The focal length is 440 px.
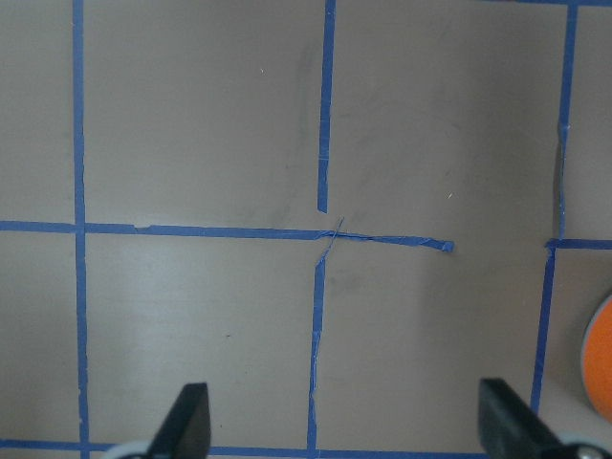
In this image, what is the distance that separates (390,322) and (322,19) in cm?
30.8

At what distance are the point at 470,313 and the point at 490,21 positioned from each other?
28.9cm

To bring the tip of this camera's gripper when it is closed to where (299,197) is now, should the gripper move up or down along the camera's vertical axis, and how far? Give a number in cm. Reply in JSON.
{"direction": "up", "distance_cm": 9.1}

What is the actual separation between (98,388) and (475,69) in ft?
1.648

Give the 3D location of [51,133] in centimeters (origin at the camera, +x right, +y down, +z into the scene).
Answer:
(-25.2, -9.6, 43.5)

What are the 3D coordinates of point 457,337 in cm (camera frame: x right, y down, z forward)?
(15.7, 11.1, 46.2)

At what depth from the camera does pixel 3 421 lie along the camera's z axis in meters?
0.469

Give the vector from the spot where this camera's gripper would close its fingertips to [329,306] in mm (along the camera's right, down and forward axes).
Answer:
(11, 20, 297)

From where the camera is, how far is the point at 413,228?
1.473ft

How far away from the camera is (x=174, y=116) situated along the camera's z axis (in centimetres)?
43.4

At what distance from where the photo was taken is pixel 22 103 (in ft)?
1.416

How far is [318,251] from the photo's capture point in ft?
1.479

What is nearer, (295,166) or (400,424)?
(295,166)

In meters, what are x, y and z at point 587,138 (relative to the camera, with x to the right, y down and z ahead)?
(0.279, -0.093, 0.440)

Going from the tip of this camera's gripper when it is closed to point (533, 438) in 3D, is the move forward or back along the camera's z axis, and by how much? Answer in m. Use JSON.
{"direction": "back", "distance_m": 0.050}

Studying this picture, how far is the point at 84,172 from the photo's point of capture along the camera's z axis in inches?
17.31

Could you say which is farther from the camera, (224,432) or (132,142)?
(224,432)

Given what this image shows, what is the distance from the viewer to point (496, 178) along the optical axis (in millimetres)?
444

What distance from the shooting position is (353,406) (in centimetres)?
47.0

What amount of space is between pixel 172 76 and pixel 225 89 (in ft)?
0.171

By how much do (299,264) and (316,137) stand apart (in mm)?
128

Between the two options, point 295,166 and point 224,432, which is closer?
point 295,166

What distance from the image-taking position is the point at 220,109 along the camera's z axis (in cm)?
43.4

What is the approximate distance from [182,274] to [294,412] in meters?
0.187

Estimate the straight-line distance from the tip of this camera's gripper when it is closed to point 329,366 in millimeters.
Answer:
316
